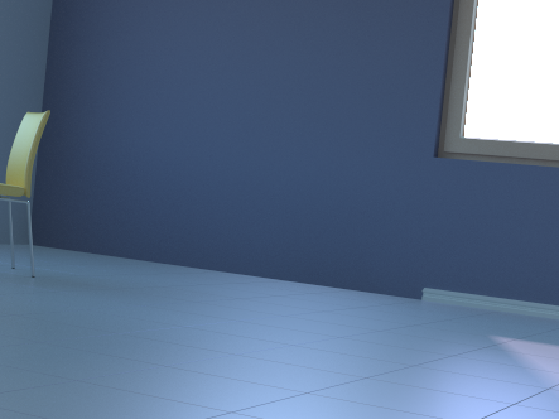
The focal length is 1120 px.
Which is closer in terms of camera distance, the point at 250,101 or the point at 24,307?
the point at 24,307

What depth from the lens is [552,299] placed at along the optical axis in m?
5.28

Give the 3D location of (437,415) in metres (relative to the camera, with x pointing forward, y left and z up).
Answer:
(2.44, -0.35, -0.45)

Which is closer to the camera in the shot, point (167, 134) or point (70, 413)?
point (70, 413)

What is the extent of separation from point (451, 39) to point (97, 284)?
221 cm

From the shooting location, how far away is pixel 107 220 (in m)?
6.45

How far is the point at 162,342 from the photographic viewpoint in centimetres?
314

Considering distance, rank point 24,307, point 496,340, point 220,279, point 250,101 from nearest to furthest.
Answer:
point 24,307, point 496,340, point 220,279, point 250,101

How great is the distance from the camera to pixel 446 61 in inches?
220

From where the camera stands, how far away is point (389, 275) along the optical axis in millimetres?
5654

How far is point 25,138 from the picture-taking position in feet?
15.8

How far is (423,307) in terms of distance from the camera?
5161 millimetres

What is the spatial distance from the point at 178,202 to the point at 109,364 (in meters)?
3.59

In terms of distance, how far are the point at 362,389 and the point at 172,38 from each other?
13.0 ft

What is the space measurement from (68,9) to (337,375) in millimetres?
4325

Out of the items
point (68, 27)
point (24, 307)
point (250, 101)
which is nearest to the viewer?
point (24, 307)

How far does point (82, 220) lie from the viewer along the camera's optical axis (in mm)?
6532

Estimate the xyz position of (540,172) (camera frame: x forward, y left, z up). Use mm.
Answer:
(5327, -1243, 177)

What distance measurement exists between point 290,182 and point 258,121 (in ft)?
1.26

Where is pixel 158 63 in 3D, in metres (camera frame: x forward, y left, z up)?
(6.33, 0.68, 0.82)

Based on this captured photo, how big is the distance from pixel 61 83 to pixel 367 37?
1.96 m

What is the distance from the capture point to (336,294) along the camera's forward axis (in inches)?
211

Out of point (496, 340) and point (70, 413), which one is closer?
point (70, 413)
